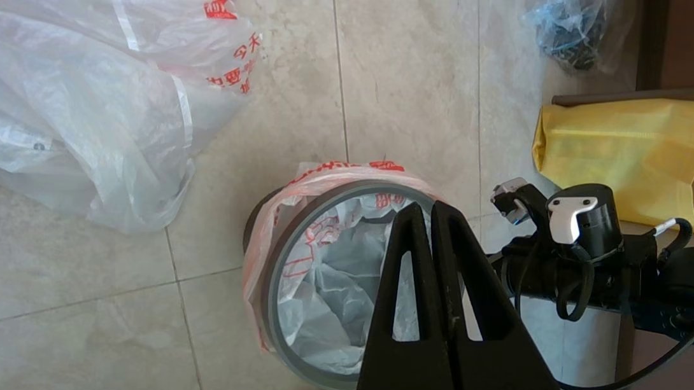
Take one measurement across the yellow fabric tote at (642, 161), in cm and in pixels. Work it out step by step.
True size ≈ 23.7 cm
Opposite edges: (638, 222), (647, 99)
Size in the image = √((647 - 638)² + (222 - 99)²) = 123 px
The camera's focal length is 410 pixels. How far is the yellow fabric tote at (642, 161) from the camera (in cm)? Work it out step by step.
Depth = focal length · true size / size in the image = 410 · 23.7 / 123 = 79.0 cm
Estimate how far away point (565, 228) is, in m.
0.342
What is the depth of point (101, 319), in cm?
61.1
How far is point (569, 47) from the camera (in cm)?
84.1
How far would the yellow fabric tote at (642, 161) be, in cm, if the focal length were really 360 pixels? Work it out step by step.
Depth = focal length · true size / size in the image = 360 · 23.7 / 123 = 69.4 cm
